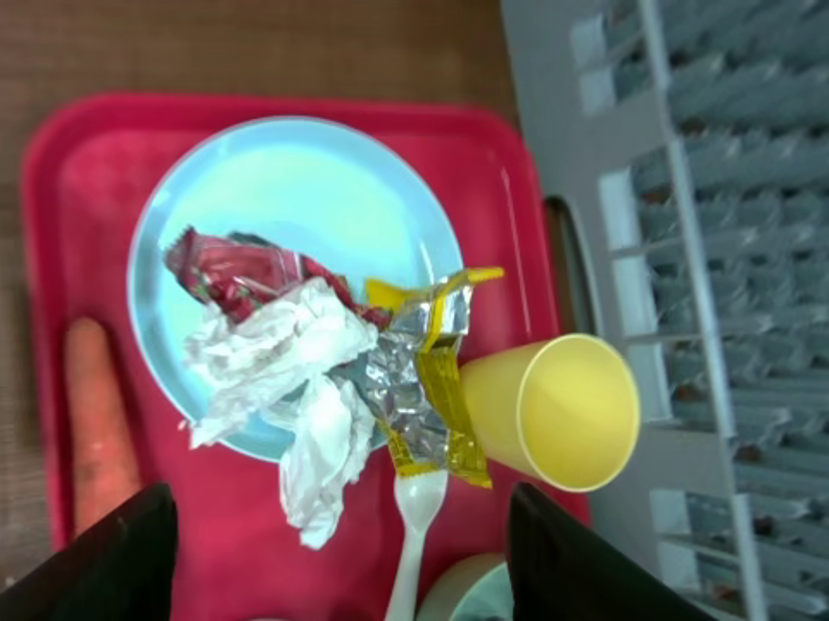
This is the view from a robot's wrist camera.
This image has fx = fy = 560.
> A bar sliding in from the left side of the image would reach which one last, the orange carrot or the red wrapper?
The red wrapper.
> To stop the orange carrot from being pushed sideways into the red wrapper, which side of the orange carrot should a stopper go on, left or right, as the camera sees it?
Right.
